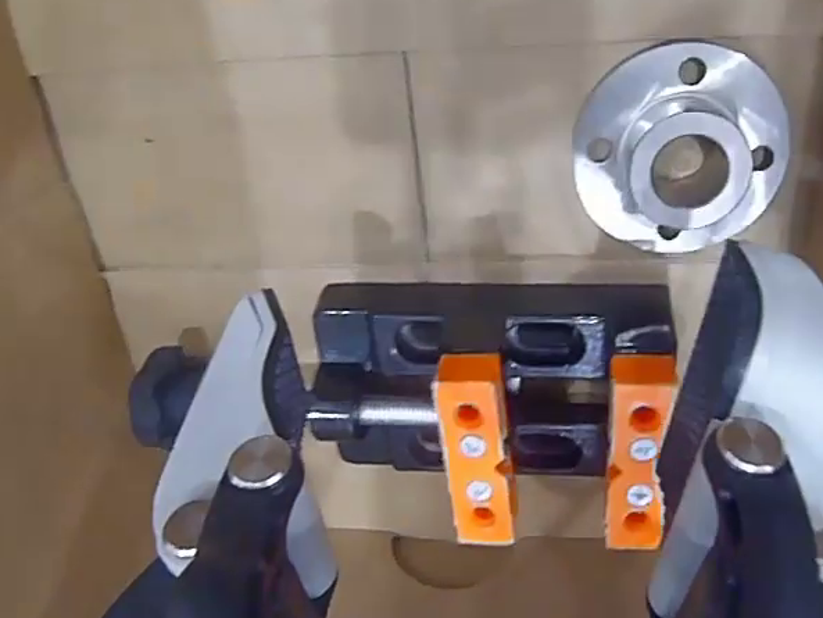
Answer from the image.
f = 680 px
Operator: To pick up the shiny round metal flange at pixel (x=668, y=138), how wide is it across? (in cm) Roughly is fine. Reply in plain English.
Robot: Width-wise, the shiny round metal flange at pixel (x=668, y=138) comes in at 6 cm.
